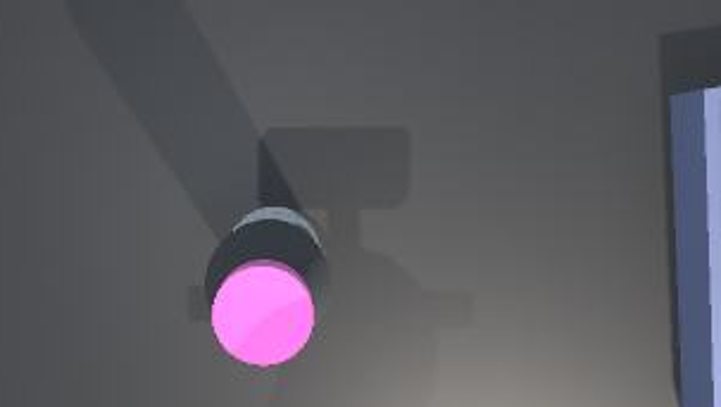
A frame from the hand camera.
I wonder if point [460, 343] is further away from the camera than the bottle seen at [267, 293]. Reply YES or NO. YES
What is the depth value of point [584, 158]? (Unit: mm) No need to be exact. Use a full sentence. Seen from the camera, point [584, 158] lies at a depth of 340 mm.
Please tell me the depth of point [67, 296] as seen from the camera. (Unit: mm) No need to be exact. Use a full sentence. The range from the camera to point [67, 296] is 307 mm.
